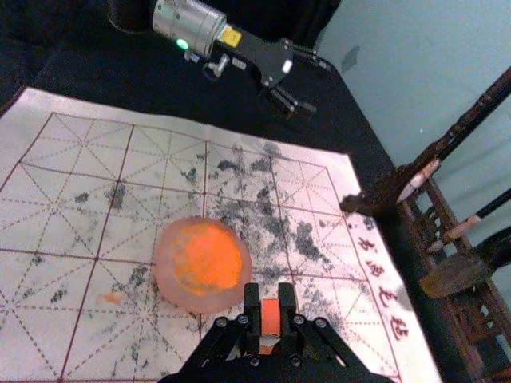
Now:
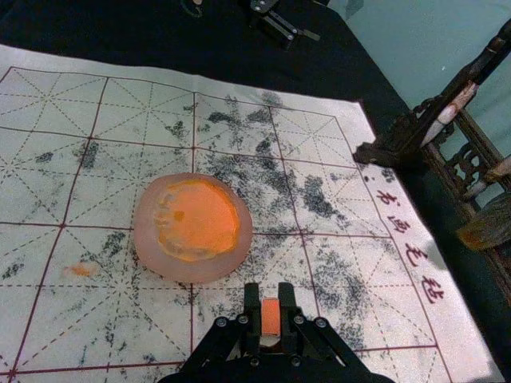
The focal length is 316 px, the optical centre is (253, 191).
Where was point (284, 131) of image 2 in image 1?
[282, 180]
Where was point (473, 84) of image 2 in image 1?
[437, 160]
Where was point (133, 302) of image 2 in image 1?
[153, 327]
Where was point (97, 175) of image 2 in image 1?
[125, 215]
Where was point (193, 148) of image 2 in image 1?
[204, 193]
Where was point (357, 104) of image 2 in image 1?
[346, 156]
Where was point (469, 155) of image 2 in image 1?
[433, 216]
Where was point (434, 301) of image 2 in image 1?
[400, 338]
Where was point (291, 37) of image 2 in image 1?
[292, 109]
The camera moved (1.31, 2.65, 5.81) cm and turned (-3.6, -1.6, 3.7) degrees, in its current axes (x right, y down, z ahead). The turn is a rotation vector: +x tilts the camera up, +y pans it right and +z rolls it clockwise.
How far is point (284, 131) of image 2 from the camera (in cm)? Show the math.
Same point in image 1: (282, 180)
Lens distortion: small
Without the rotation = (282, 180) rotated by (3.6, 1.6, -3.7) degrees = (290, 158)
Disparity in y = 158 - 131 = 27 px
Pixels from centre = 158 - 191 = -33 px
Depth = (focal length * move down - pixels from centre * move ahead) / disparity = (316 * 2.65 - (-33) * 5.81) / 27 = (837.4 - (-191.73)) / 27 = 1029.13 / 27 = 38.1 cm
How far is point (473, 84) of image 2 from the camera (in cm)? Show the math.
Same point in image 1: (437, 160)
Lens distortion: small
Without the rotation = (437, 160) rotated by (3.6, 1.6, -3.7) degrees = (448, 127)
Disparity in y = 127 - 84 = 43 px
Pixels from centre = 127 - 191 = -64 px
Depth = (focal length * move down - pixels from centre * move ahead) / disparity = (316 * 2.65 - (-64) * 5.81) / 43 = (837.4 - (-371.84)) / 43 = 1209.24 / 43 = 28.1 cm
